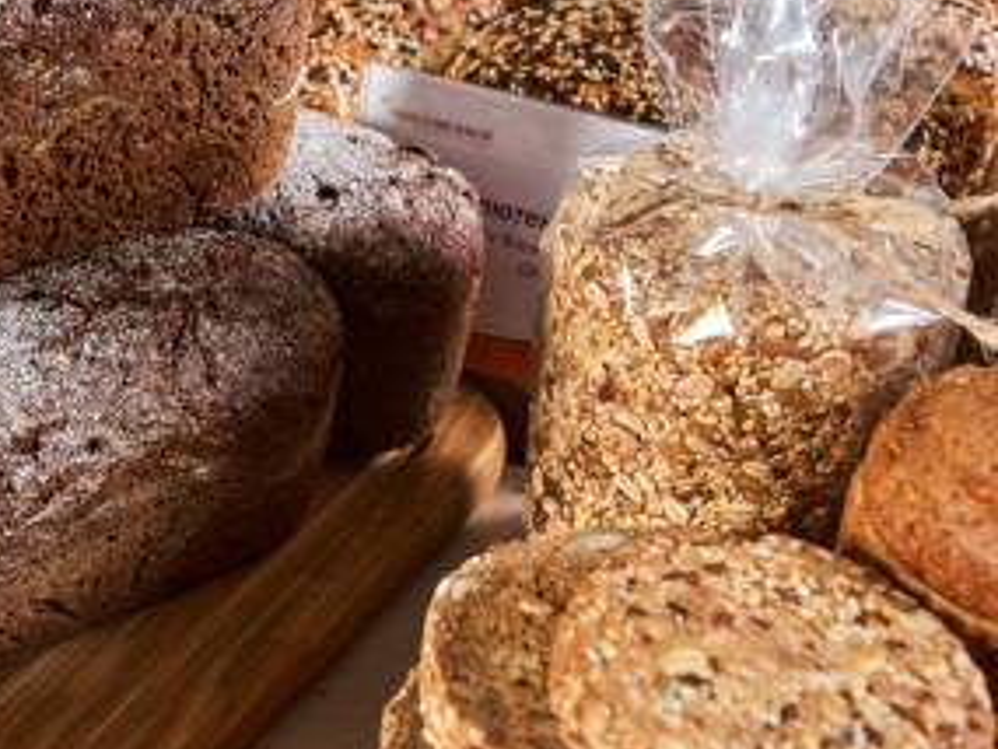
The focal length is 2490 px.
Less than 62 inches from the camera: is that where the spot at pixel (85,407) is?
yes
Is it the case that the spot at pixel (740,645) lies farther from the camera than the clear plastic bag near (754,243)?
no
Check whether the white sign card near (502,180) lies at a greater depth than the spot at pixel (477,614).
yes
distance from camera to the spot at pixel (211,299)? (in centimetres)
approximately 67.9 centimetres
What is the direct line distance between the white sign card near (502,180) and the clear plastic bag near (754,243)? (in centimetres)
approximately 15.6 centimetres
